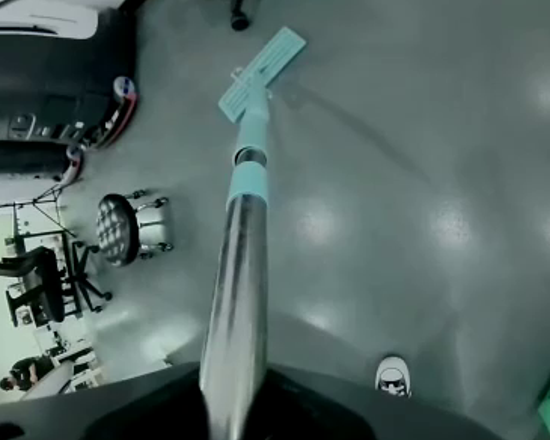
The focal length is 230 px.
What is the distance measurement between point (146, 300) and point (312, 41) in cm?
139.7

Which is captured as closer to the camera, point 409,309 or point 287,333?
point 409,309

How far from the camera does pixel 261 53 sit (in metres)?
0.65

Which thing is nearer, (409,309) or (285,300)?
(409,309)

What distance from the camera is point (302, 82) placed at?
0.65 m

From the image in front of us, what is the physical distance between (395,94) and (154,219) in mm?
1043

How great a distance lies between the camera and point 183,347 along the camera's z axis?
100.3 centimetres

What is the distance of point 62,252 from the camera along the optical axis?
5.257 feet

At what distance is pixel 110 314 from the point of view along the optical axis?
1385 mm

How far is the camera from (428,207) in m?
0.54

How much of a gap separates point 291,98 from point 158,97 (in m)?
0.65

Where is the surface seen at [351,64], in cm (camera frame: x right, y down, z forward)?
(22.5, -43.7, 58.1)

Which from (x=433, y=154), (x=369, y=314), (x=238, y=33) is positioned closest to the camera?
(x=433, y=154)

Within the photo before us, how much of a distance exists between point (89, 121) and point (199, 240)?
0.84 meters

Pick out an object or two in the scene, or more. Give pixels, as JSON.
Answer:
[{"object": "handle", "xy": [237, 267]}]

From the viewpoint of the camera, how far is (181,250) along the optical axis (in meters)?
0.92

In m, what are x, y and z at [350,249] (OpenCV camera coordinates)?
(0.212, 0.079, 0.630)

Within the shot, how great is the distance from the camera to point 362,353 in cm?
62.5
